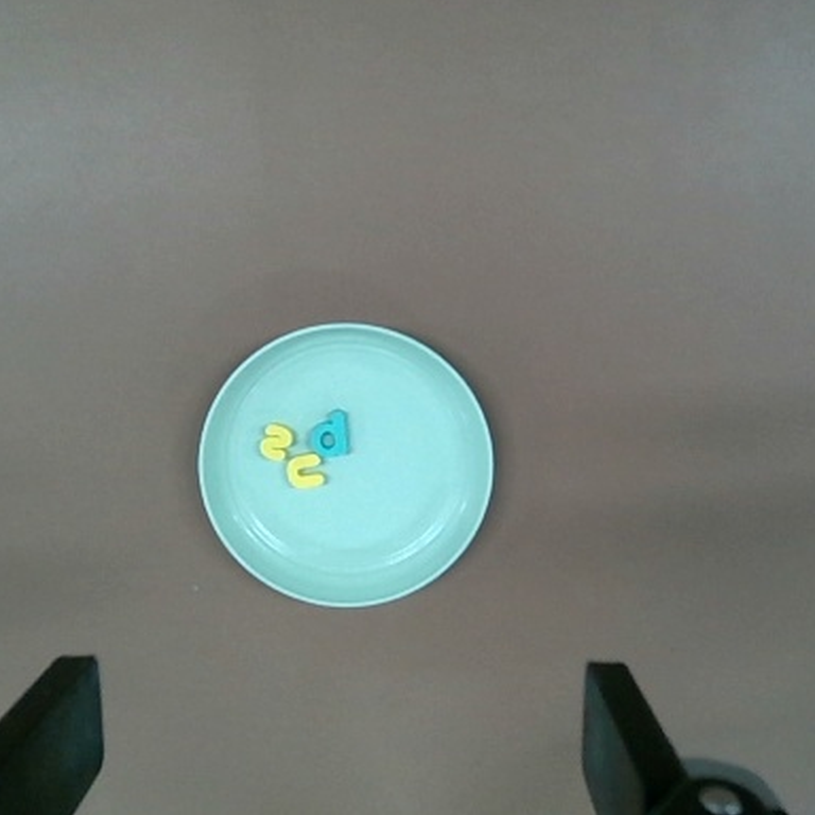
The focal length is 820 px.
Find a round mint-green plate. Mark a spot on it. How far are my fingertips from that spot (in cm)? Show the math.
Where the fingertips would meet: at (350, 680), depth ≈ 16.4 cm
Round mint-green plate: at (391, 516), depth ≈ 58.2 cm
Ahead = object depth - fingertip depth = 58.2 - 16.4 = 41.8 cm
Right of the fingertips ≈ 0.2 cm
Down from the fingertips ≈ 3.6 cm
Straight-line distance = √(ahead² + right² + down²) = √(41.8² + 0.2² + 3.6²) = 42.0 cm
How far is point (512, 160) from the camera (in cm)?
54.5
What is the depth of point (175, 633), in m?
0.603
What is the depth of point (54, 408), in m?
0.572
